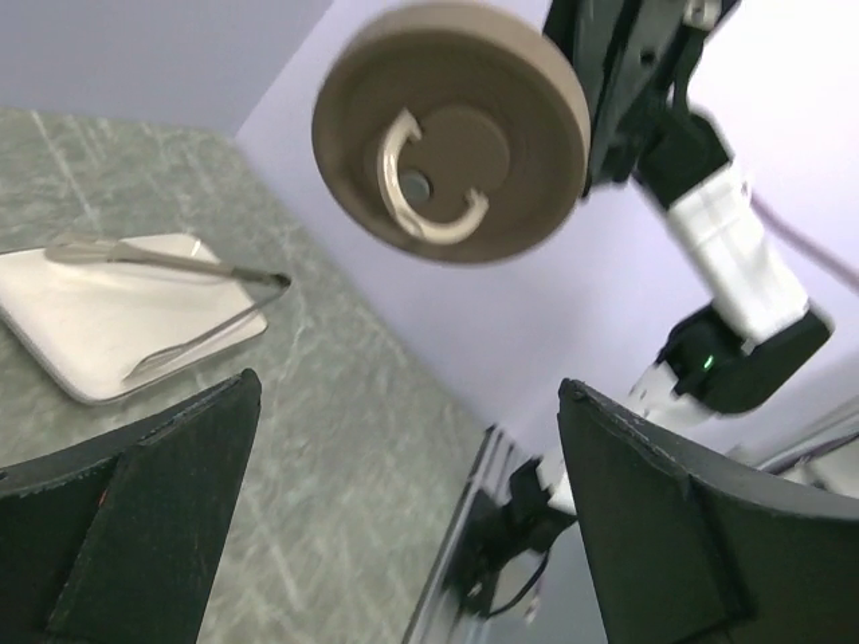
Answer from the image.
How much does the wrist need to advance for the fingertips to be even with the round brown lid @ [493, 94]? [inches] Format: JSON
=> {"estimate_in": 4}
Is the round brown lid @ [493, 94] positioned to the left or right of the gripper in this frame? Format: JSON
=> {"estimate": "right"}
